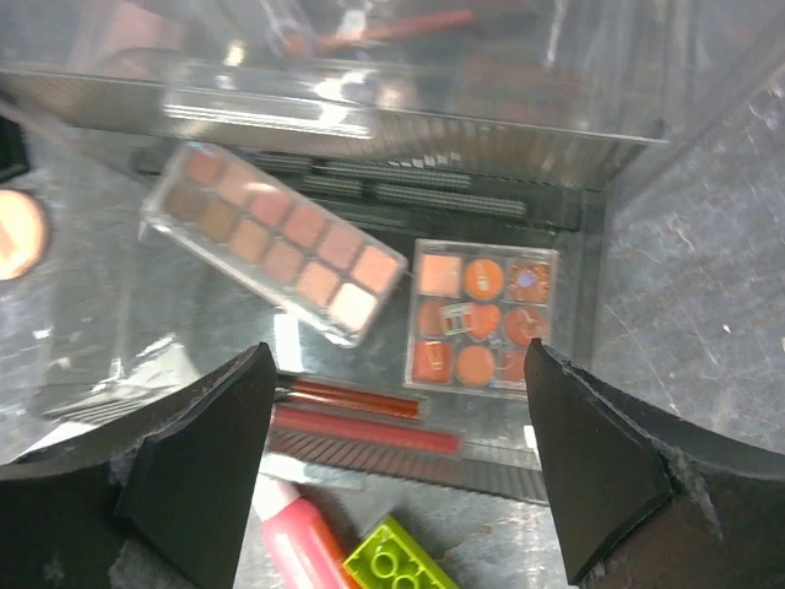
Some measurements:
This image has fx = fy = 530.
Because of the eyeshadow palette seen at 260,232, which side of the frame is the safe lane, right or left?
right
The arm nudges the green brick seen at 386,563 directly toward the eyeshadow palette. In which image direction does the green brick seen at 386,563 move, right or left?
left
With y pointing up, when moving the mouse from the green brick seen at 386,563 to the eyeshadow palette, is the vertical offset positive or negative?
positive
